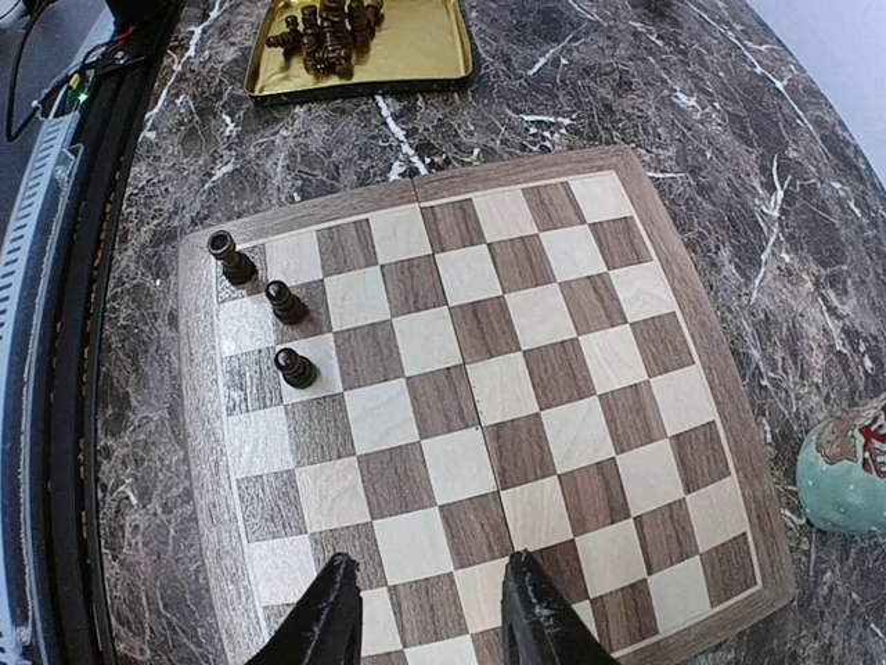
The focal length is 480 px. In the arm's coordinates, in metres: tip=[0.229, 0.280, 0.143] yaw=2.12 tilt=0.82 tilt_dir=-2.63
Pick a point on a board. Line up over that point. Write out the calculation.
Board: at (528, 388)
Going straight down, the gripper lands at: (423, 544)
Offset right in the picture ≈ 0.049 m
Offset up in the picture ≈ 0.071 m
Picture right, in the arm's axes = (cos(yaw), sin(yaw)) = (cos(2.12), sin(2.12)) = (-0.522, 0.853)
Picture up, in the arm's axes = (-sin(yaw), cos(yaw)) = (-0.853, -0.522)
Move = offset right × picture right + offset up × picture up = 0.049 × (-0.522, 0.853) + 0.071 × (-0.853, -0.522) = (-0.086, 0.005) m
Target = tip + move = (0.229, 0.280) + (-0.086, 0.005) = (0.143, 0.285) m
Length of the move = √((-0.086)² + 0.005²) = 0.086 m
Lined up already (within 0.02 m)? 0.086 ≥ 0.02, so no
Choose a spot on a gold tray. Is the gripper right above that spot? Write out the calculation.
Gold tray: at (420, 54)
Going straight down, the gripper lands at: (423, 544)
Offset right in the picture ≈ -0.003 m
Offset up in the picture ≈ 0.350 m
Picture right, in the arm's axes = (cos(yaw), sin(yaw)) = (cos(2.12), sin(2.12)) = (-0.522, 0.853)
Picture up, in the arm's axes = (-sin(yaw), cos(yaw)) = (-0.853, -0.522)
Move = offset right × picture right + offset up × picture up = -0.003 × (-0.522, 0.853) + 0.350 × (-0.853, -0.522) = (-0.297, -0.185) m
Target = tip + move = (0.229, 0.280) + (-0.297, -0.185) = (-0.068, 0.095) m
Length of the move = √((-0.297)² + (-0.185)²) = 0.350 m
Lined up (within 0.02 m)? 0.350 ≥ 0.02, so no
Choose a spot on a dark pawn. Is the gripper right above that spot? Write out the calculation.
Dark pawn: at (238, 269)
Going straight down, the gripper lands at: (423, 544)
Offset right in the picture ≈ -0.096 m
Offset up in the picture ≈ 0.132 m
Picture right, in the arm's axes = (cos(yaw), sin(yaw)) = (cos(2.12), sin(2.12)) = (-0.522, 0.853)
Picture up, in the arm's axes = (-sin(yaw), cos(yaw)) = (-0.853, -0.522)
Move = offset right × picture right + offset up × picture up = -0.096 × (-0.522, 0.853) + 0.132 × (-0.853, -0.522) = (-0.062, -0.151) m
Target = tip + move = (0.229, 0.280) + (-0.062, -0.151) = (0.167, 0.129) m
Length of the move = √((-0.062)² + (-0.151)²) = 0.163 m
Lined up (within 0.02 m)? 0.163 ≥ 0.02, so no
